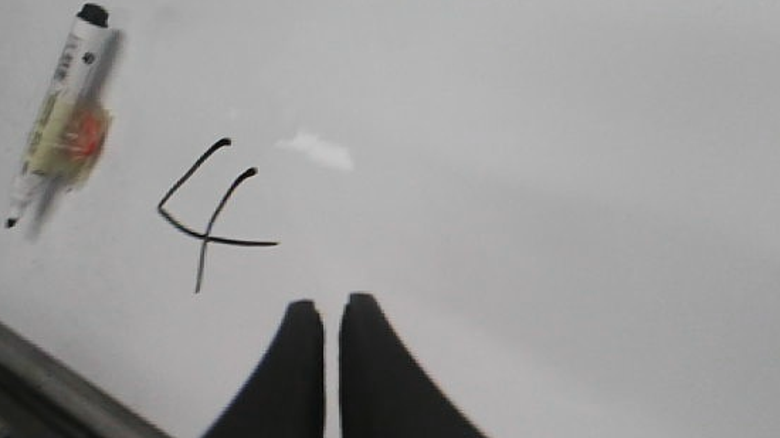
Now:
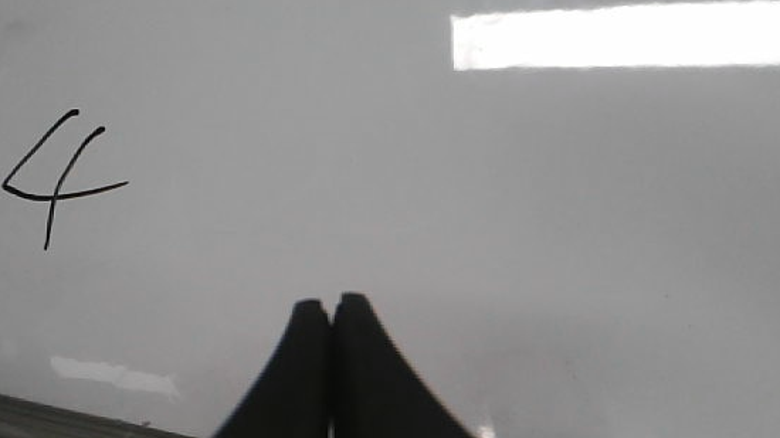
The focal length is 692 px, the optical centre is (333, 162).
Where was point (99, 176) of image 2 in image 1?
[250, 227]
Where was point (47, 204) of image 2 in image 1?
[199, 243]
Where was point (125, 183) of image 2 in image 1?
[275, 243]
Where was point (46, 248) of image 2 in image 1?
[197, 292]
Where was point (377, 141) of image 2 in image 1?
[577, 281]
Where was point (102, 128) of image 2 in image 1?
[254, 169]
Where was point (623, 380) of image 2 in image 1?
out of view
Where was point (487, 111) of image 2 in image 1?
[742, 286]
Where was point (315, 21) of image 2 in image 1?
[512, 90]
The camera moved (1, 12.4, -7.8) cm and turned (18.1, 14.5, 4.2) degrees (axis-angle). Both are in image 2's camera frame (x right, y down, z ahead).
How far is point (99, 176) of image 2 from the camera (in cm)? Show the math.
Match in image 1: (250, 227)
Lens distortion: small
Corrected for the turn = (250, 227) rotated by (-18.1, -14.5, -4.2) degrees = (60, 491)
Disparity in y = 491 - 176 = 315 px
Pixels from centre = 491 - 162 = 329 px
Depth = (focal length * move down - pixels from centre * move ahead) / disparity = (692 * 12.4 - 329 * (-7.8)) / 315 = (8580.8 - (-2566.2)) / 315 = 11147 / 315 = 35.4 cm
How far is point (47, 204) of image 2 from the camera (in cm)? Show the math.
Match in image 1: (199, 243)
Lens distortion: small
Corrected for the turn = (199, 243) rotated by (-18.1, -14.5, -4.2) degrees = (-6, 521)
Disparity in y = 521 - 204 = 317 px
Pixels from centre = 521 - 162 = 359 px
Depth = (focal length * move down - pixels from centre * move ahead) / disparity = (692 * 12.4 - 359 * (-7.8)) / 317 = (8580.8 - (-2800.2)) / 317 = 11381 / 317 = 35.9 cm
